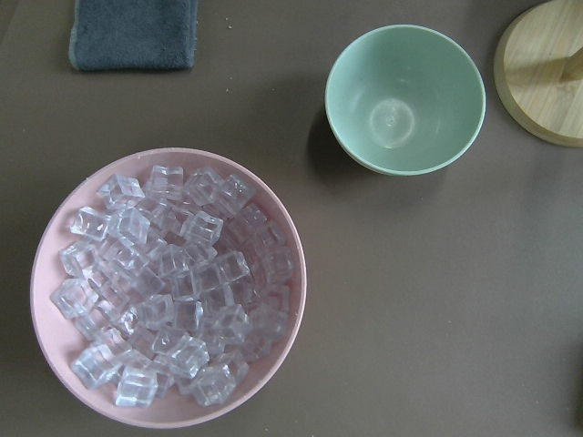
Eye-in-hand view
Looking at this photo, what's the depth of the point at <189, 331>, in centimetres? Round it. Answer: 34 centimetres
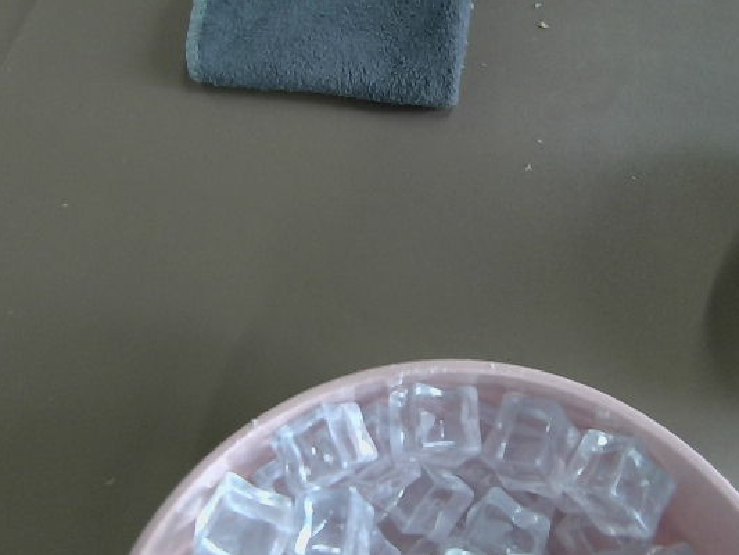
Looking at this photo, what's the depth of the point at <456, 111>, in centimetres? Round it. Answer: 29 centimetres
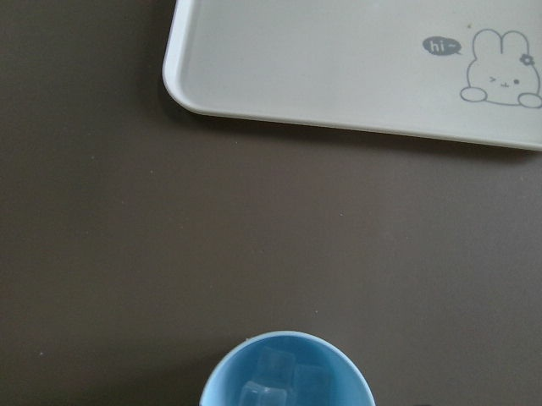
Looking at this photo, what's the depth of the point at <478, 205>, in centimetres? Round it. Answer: 27 centimetres
